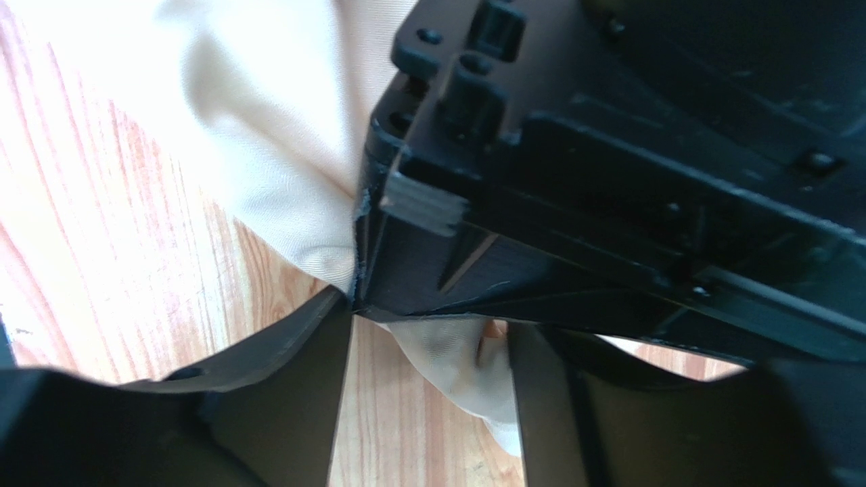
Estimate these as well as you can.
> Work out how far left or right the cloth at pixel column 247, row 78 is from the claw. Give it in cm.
left 5.3 cm
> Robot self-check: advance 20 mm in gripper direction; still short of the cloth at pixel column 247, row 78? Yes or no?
yes
